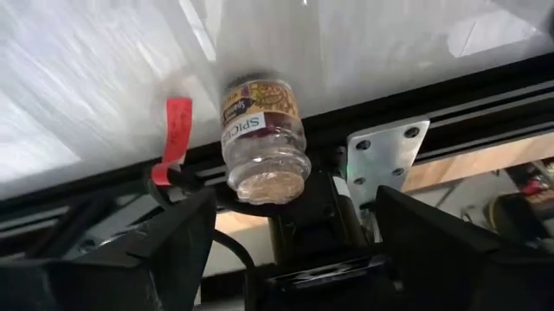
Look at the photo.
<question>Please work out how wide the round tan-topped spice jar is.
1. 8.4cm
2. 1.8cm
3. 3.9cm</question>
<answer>3</answer>
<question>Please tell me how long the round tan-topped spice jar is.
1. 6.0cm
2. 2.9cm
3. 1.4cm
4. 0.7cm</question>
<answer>1</answer>
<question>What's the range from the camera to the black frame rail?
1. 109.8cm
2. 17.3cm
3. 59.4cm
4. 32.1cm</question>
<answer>2</answer>
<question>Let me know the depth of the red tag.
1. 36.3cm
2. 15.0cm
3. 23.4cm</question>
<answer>2</answer>
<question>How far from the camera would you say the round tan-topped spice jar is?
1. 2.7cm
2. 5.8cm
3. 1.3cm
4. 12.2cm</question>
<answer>4</answer>
